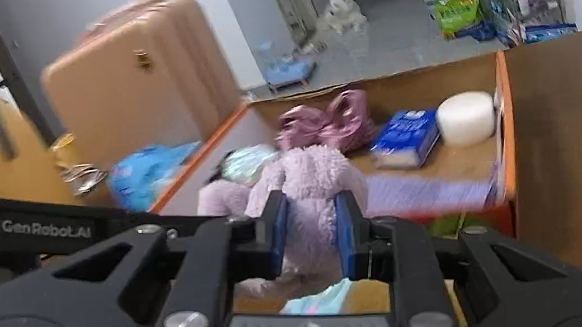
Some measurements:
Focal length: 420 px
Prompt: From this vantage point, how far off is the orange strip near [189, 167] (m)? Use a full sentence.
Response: In camera coordinates, the orange strip near [189, 167] has a depth of 0.44 metres.

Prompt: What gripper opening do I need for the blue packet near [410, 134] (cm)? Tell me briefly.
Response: Edge to edge, the blue packet near [410, 134] spans 6 centimetres.

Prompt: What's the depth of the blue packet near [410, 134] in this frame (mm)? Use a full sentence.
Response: Along the camera's viewing axis, the blue packet near [410, 134] is 410 millimetres out.

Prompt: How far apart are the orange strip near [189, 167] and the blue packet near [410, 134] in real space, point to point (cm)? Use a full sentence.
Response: The 3D distance between the orange strip near [189, 167] and the blue packet near [410, 134] comes to 24 centimetres.

